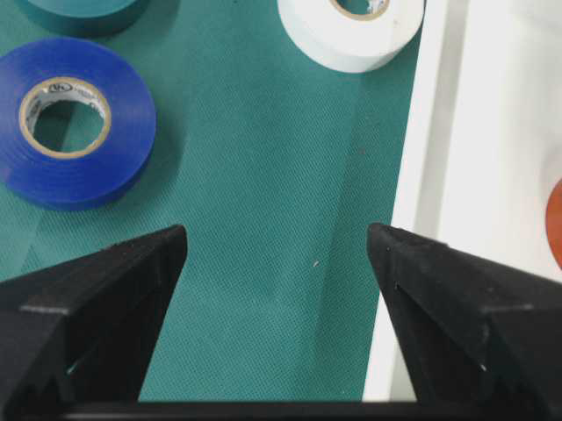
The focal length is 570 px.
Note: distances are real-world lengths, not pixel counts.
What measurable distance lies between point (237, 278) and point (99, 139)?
0.284ft

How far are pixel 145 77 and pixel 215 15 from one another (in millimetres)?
51

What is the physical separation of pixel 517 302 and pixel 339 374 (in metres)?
0.185

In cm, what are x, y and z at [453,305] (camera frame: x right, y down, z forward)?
(3.0, 1.5, 9.8)

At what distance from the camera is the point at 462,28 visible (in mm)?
323

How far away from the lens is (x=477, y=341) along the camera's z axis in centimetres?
8.9

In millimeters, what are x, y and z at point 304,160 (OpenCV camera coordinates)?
(13, -29, 285)

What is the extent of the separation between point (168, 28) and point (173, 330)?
14.7 cm

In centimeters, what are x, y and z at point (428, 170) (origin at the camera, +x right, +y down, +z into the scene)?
(7.8, -2.5, 29.7)

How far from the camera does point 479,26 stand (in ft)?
1.072

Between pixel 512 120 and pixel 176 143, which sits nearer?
pixel 176 143

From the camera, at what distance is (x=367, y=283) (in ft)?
0.912

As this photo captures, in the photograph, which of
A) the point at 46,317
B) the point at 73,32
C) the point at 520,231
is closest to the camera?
the point at 46,317

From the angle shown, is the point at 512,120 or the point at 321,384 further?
the point at 512,120

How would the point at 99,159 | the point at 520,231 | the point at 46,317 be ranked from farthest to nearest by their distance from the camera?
the point at 520,231
the point at 99,159
the point at 46,317

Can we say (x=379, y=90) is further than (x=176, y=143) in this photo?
Yes

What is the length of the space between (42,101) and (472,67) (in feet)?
0.740

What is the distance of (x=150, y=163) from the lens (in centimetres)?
26.6

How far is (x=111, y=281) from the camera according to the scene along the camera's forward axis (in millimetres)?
105

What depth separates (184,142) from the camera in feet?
0.893

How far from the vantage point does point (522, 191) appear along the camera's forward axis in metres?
0.309

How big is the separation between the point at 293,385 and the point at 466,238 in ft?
0.384

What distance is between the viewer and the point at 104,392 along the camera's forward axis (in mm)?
116
